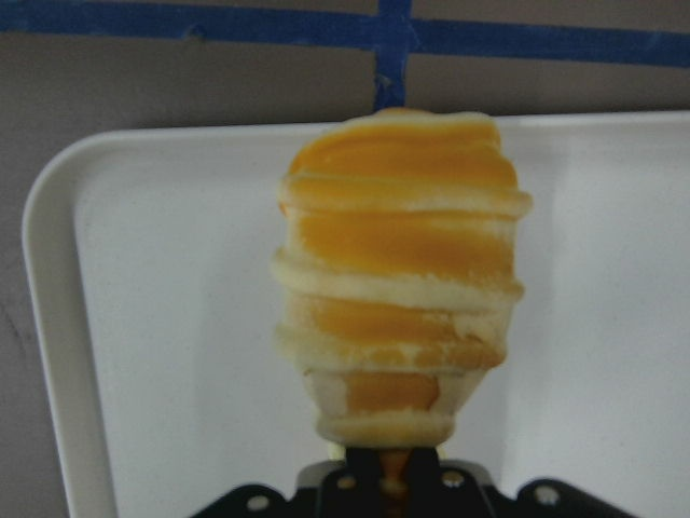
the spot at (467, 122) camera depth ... 12.2 centimeters.
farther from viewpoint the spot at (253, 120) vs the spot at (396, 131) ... The spot at (253, 120).
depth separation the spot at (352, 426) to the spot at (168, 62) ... 3.7 centimeters.
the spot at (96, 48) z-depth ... 15.3 centimeters.
